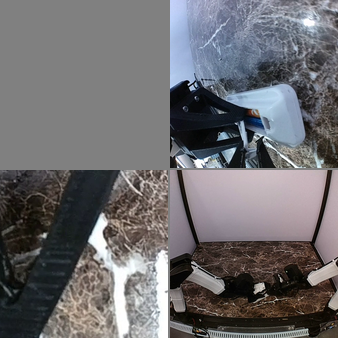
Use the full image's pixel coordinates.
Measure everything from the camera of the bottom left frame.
Query: Is point (79, 199) more in the foreground than point (41, 185)? True or false?
Result: true
Query: What's the camera depth reading for point (142, 301)? No need to be exact.
Result: 132 mm or so.
Query: Tell me the distance between the camera and point (82, 281). No need to be exact.
Result: That's 134 mm.
Query: What's the length of the vector from point (148, 216) to point (82, 281)? No need to be exact.
Result: About 50 mm, straight-line.
Query: Let me know the depth of point (110, 229). No need to be exact.
Result: Depth: 145 mm.
